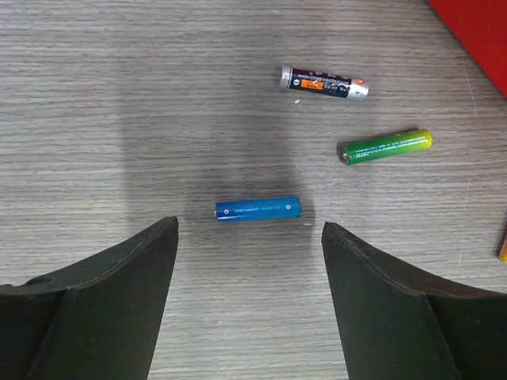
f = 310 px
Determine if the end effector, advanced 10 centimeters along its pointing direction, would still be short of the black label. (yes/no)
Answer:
no
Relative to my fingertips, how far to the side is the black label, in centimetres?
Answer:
3.2 centimeters right
